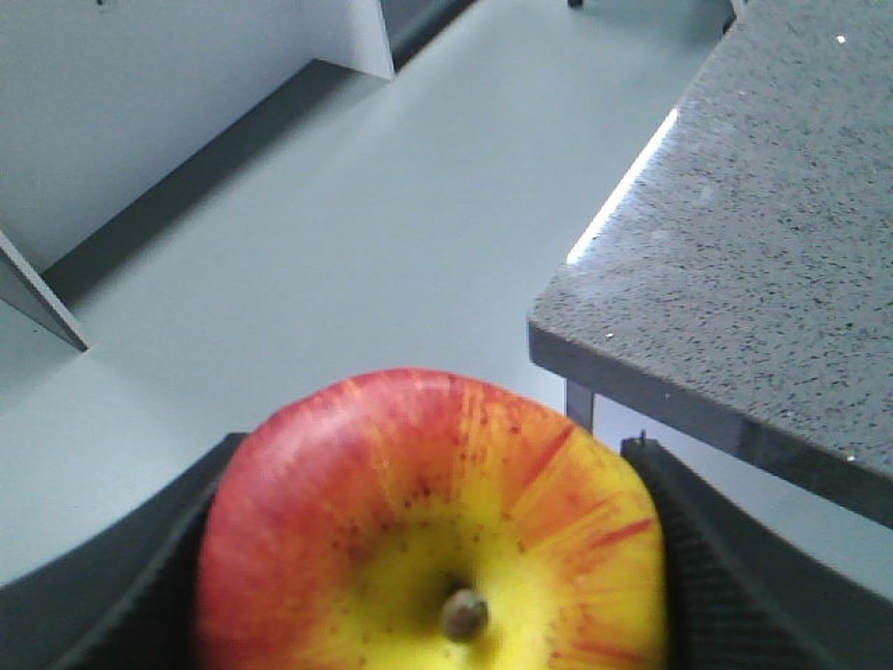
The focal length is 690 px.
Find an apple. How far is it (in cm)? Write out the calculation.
Location: (413, 519)
Opposite edges: (208, 519), (657, 519)
Size in pixels = 657 - 208 = 449 px
Actual size ≈ 5.8 cm
Depth = focal length × actual size / size in pixels = 690 × 5.8 / 449 = 8.9 cm
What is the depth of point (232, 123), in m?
2.05
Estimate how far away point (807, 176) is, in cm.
42.1
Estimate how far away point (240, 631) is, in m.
0.08
